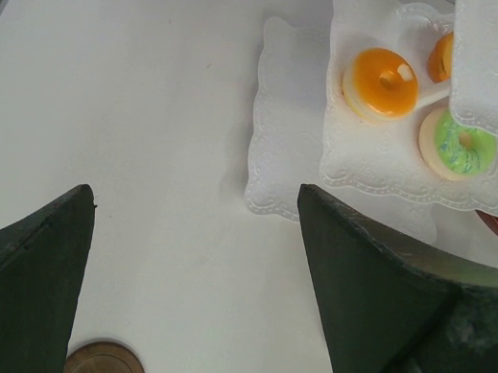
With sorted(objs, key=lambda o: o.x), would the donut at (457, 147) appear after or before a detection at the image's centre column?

after

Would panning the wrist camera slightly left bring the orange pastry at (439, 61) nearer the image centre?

no

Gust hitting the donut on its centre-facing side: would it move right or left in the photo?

right

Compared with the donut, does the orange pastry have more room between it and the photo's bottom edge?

yes

